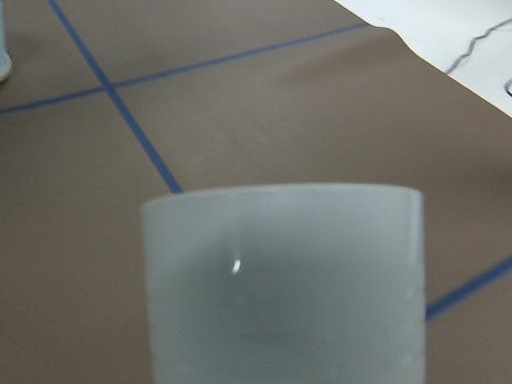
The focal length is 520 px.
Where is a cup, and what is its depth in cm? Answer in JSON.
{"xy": [286, 289], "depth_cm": 11.9}
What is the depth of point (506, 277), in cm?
43.5
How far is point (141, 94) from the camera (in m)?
0.599
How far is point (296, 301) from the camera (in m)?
0.119
